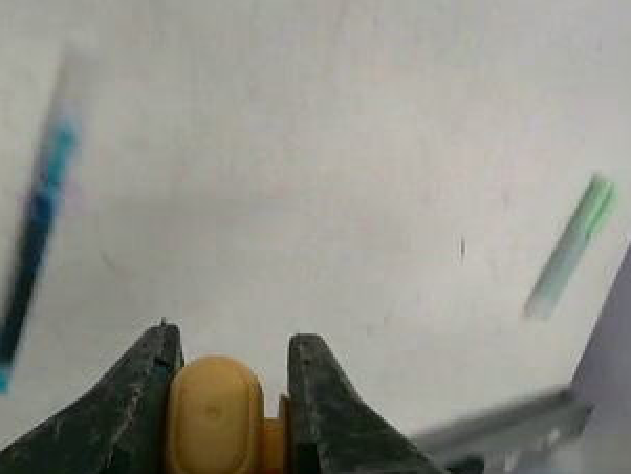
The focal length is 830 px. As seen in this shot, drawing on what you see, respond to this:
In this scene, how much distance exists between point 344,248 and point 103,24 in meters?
0.20

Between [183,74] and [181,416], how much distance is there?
0.24 meters

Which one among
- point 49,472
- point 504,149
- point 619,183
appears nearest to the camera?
point 49,472

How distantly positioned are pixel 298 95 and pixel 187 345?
5.20 inches

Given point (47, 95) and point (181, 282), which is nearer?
point (47, 95)

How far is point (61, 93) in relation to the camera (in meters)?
0.30

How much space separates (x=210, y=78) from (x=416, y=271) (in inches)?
8.79

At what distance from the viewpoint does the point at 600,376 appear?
83.5 cm

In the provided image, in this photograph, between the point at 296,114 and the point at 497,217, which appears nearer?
the point at 296,114

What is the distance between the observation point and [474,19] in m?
0.46

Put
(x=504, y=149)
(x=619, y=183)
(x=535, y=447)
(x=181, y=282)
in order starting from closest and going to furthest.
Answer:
1. (x=181, y=282)
2. (x=504, y=149)
3. (x=619, y=183)
4. (x=535, y=447)

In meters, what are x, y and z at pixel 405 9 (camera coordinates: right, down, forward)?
(0.044, -0.113, 0.414)

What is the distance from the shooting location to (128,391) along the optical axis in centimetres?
10.9

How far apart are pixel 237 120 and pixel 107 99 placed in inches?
2.71

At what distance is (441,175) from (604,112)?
0.18m

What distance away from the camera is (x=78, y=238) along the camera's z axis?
331mm

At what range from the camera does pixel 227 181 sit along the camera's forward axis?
37.7 cm

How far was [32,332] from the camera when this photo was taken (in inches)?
13.14

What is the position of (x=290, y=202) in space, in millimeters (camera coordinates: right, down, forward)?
(-13, -17, 413)

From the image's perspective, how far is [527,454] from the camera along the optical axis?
0.79 meters

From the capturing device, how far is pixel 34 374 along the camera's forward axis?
344 mm

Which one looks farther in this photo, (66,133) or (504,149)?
(504,149)

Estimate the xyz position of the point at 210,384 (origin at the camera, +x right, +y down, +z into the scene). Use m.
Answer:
(-0.015, 0.021, 0.117)
